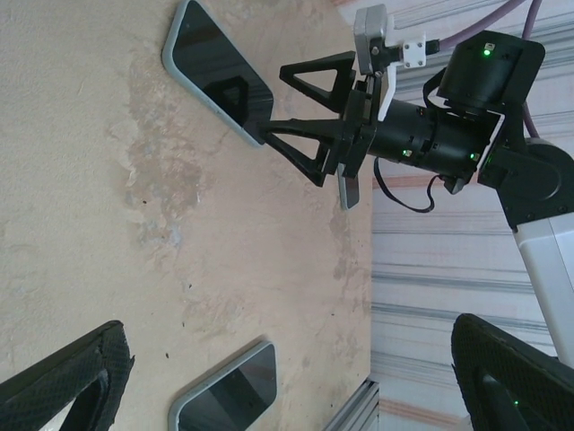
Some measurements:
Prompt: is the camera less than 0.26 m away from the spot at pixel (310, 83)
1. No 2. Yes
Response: 1.

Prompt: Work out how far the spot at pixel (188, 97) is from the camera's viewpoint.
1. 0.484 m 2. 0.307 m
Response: 2.

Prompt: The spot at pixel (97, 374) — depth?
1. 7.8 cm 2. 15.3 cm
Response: 1.

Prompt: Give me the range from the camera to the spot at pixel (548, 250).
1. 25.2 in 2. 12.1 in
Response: 2.

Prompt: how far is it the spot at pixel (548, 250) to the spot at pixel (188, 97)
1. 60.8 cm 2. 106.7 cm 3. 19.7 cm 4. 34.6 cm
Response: 4.

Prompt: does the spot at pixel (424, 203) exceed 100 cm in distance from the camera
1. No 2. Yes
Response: 1.

